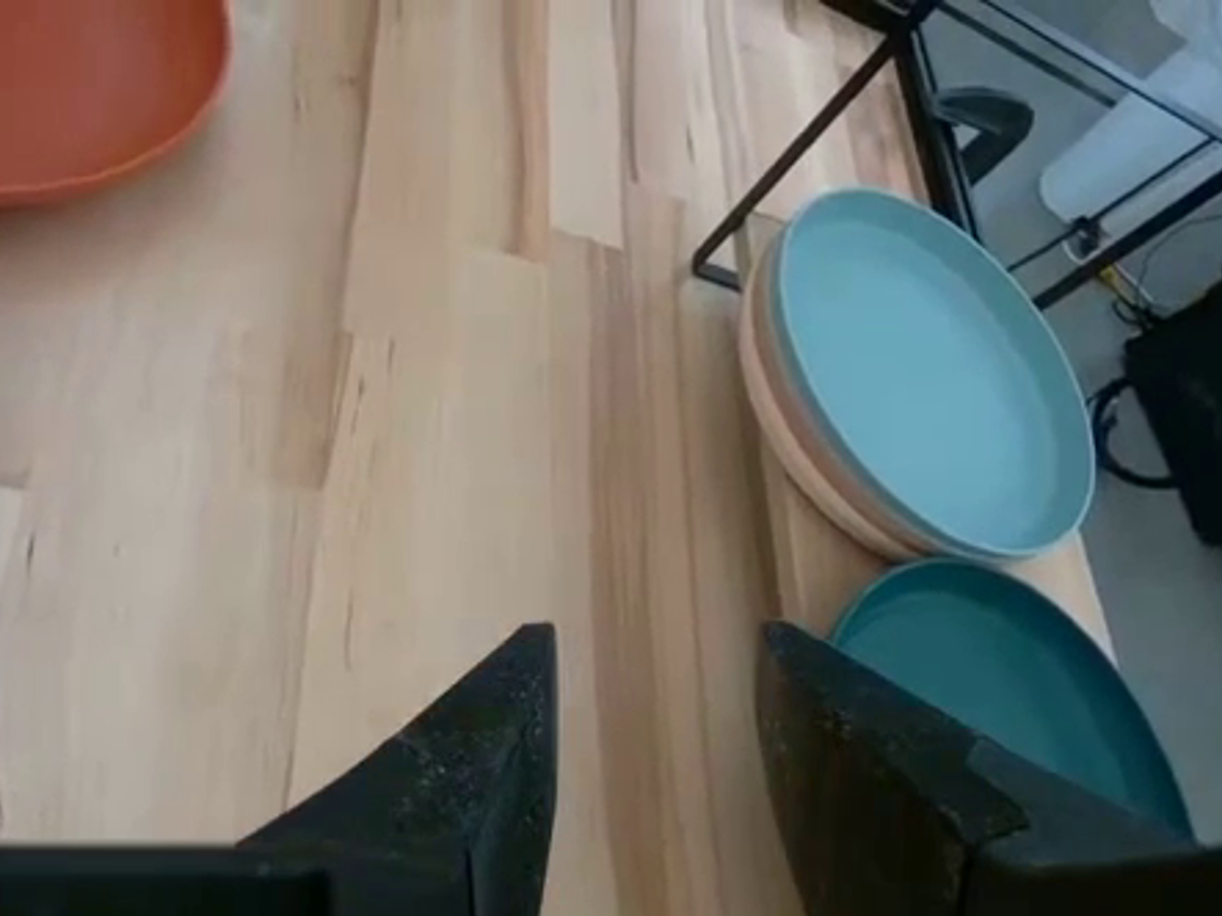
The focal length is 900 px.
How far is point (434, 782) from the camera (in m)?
0.07
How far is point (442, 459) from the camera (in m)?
0.36
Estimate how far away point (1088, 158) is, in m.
2.65
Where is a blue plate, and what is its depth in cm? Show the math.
Location: (928, 362)
Edges: (801, 210), (1061, 536)
Size in the image = √((1061 − 801)² + (536 − 210)²) = 417 px
Physical size ≈ 19.2 cm
Distance = focal length × physical size ÷ size in the image = 900 × 19.2 ÷ 417 = 41.4 cm
